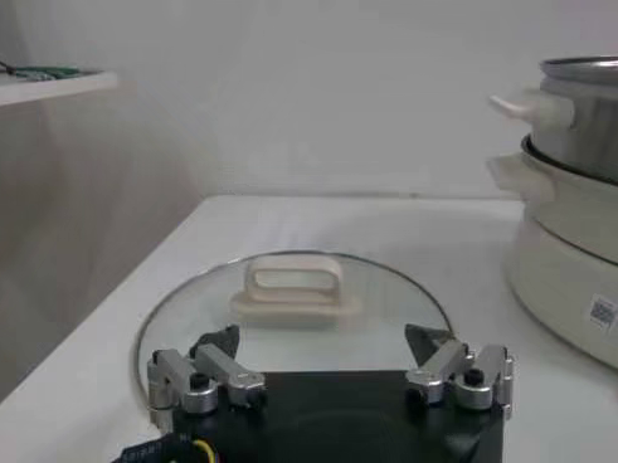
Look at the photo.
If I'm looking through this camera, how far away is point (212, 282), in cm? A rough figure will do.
About 46 cm
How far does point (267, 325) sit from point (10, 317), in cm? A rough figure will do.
About 85 cm
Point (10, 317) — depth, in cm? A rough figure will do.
About 93 cm
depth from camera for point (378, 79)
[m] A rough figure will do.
About 0.63 m
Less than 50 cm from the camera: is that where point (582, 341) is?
Yes
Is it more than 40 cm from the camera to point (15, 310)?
Yes
